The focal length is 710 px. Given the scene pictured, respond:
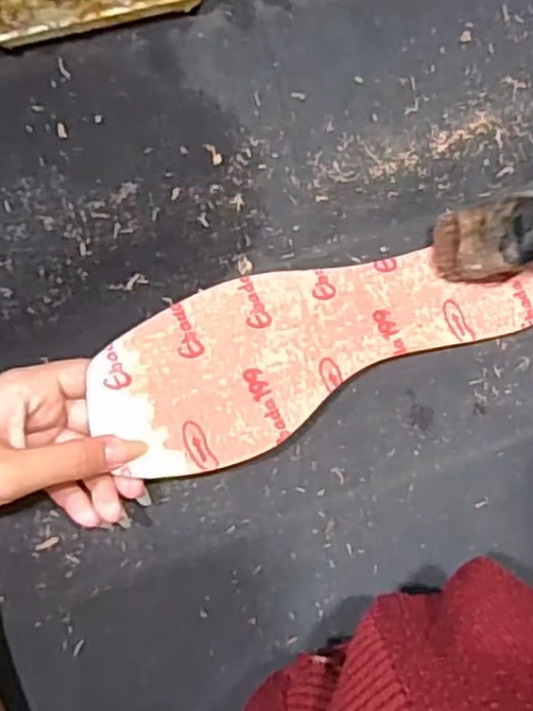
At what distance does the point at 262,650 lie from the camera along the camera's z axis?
0.359 metres

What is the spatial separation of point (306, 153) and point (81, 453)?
21.4 cm

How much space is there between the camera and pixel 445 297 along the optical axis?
37.1 centimetres

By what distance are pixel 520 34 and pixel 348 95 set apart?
115 millimetres

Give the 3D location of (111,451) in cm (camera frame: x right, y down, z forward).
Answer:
(-6.9, 4.5, 34.5)

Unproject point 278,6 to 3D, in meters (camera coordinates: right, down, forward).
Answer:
(0.009, -0.195, 0.410)

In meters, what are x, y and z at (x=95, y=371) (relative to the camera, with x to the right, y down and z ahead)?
(-0.078, 0.008, 0.358)

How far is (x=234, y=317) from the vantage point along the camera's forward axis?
0.368 metres

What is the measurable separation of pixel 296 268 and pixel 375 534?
0.486ft

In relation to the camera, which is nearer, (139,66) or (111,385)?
(111,385)

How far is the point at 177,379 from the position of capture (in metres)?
0.359

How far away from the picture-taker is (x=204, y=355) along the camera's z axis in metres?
0.363

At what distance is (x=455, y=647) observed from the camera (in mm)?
259

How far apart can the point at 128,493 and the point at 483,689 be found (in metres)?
0.194

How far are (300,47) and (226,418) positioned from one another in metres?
0.219

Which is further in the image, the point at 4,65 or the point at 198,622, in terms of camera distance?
the point at 4,65

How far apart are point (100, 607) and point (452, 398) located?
0.679 feet

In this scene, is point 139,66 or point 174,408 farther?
point 139,66

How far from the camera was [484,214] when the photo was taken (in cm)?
35.2

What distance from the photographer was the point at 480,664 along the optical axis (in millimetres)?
244

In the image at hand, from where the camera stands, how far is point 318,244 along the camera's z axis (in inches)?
15.61
